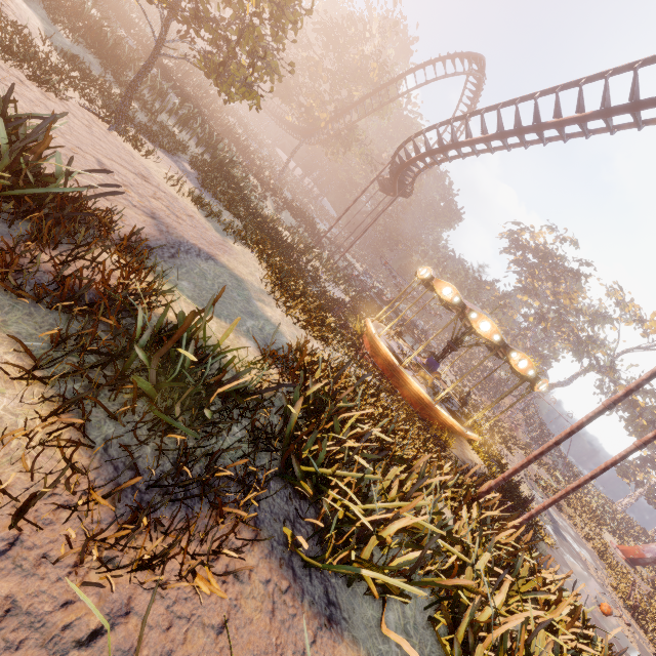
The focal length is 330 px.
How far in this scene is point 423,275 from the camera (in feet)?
48.9

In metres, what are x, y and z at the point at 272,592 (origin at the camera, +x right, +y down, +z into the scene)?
(-0.49, 2.31, 2.86)

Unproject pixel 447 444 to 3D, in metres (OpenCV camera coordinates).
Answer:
(4.81, 4.69, 13.22)

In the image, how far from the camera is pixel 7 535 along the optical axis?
196 centimetres

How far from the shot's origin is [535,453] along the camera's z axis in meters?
7.19

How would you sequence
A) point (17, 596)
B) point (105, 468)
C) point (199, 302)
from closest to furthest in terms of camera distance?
point (17, 596)
point (105, 468)
point (199, 302)

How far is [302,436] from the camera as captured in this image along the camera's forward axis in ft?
13.2

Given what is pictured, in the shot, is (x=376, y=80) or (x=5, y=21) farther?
(x=376, y=80)

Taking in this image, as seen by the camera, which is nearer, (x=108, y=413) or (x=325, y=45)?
(x=108, y=413)

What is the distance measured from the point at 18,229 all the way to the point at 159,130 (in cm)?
980

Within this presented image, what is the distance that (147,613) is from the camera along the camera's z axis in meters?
1.68

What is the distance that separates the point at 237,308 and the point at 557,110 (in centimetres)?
1627

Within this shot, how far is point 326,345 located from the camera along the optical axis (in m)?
8.34

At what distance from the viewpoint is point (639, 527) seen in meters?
59.0

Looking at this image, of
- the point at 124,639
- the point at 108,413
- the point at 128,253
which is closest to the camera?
the point at 124,639

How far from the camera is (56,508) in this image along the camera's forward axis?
2219 millimetres

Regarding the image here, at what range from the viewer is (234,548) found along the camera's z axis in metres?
2.85

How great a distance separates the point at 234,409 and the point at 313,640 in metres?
2.44

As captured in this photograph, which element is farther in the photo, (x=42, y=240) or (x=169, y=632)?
(x=42, y=240)

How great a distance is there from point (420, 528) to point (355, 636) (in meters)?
1.84

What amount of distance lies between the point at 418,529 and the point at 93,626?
13.8ft

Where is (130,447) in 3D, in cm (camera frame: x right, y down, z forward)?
(-174, 106, 290)

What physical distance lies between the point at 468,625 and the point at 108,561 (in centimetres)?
392
